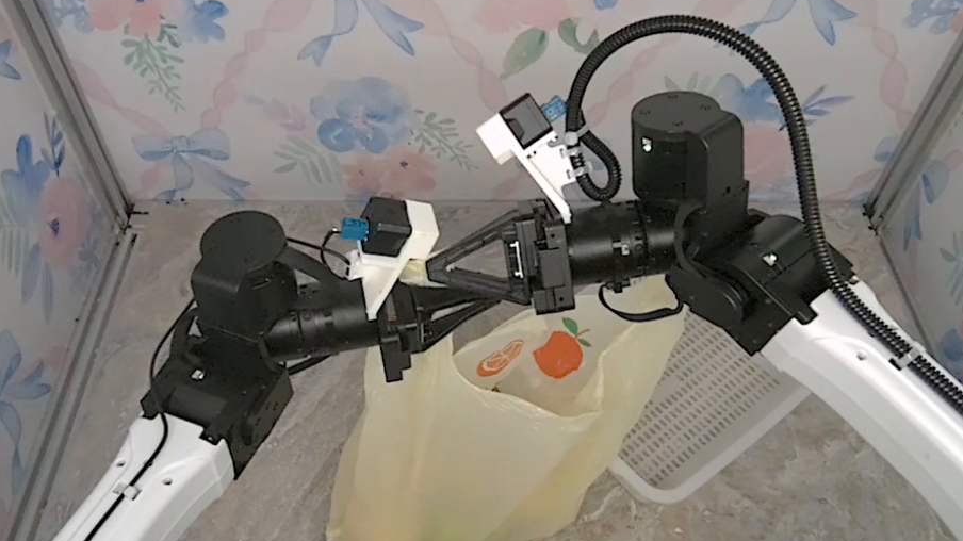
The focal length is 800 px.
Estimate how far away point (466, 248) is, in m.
0.580
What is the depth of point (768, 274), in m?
0.495
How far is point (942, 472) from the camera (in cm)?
45.7
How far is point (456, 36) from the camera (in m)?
1.057
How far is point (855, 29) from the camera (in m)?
1.042
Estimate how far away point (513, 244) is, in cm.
56.5
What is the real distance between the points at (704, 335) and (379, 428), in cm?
55.0
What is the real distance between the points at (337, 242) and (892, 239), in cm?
105.9
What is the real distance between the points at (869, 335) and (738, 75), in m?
0.718
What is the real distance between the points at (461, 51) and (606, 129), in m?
0.246
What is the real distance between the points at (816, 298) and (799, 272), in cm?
2.0
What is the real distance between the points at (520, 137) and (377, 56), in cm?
58.0
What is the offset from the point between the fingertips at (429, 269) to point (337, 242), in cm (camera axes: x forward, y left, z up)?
-4.7, 6.2, 1.8
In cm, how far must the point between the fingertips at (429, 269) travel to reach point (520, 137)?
11.8
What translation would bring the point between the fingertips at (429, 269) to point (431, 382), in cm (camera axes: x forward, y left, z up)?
8.2, 0.1, -9.4
